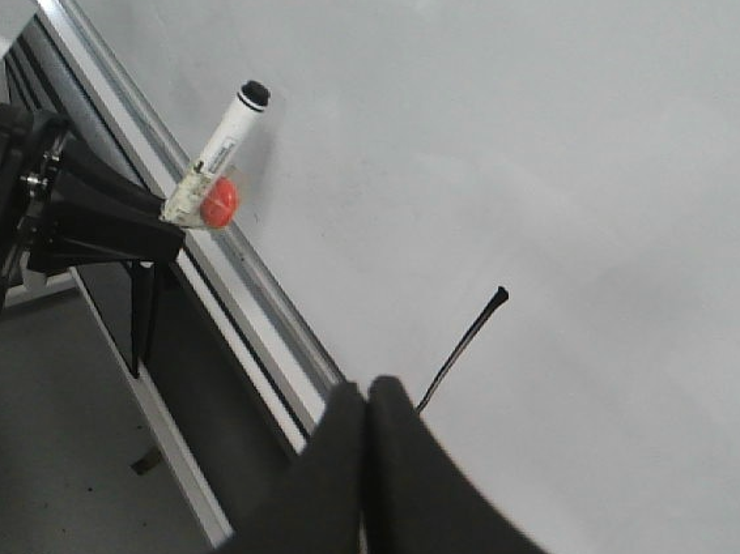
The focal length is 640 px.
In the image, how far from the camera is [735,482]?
0.200m

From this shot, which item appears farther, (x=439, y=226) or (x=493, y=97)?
(x=439, y=226)

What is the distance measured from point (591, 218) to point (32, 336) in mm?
1368

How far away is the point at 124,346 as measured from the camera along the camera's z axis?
0.785 meters

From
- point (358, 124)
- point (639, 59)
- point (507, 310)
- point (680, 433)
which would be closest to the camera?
point (639, 59)

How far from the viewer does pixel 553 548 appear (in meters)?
0.272

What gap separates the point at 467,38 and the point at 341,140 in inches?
3.61

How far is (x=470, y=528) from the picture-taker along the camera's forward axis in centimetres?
7.0

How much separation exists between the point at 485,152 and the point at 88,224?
20.4 centimetres

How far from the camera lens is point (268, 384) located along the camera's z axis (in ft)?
1.589

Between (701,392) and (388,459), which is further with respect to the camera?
(701,392)

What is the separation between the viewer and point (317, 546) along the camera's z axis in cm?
6.6

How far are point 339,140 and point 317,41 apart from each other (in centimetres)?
4.8

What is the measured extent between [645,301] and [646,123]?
0.056 metres

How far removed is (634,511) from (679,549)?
0.017m

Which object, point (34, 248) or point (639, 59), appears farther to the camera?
point (34, 248)

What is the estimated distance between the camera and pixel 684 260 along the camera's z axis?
7.57 inches

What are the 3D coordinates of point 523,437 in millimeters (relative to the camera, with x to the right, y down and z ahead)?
(63, 66, 266)

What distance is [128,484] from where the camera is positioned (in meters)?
1.195

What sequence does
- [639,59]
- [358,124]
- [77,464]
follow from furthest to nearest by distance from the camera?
[77,464]
[358,124]
[639,59]

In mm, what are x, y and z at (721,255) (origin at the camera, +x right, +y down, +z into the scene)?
(100, -6, 184)

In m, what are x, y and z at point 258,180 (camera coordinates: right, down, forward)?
(-0.068, -0.058, 0.385)

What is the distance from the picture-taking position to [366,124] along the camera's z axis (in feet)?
0.946
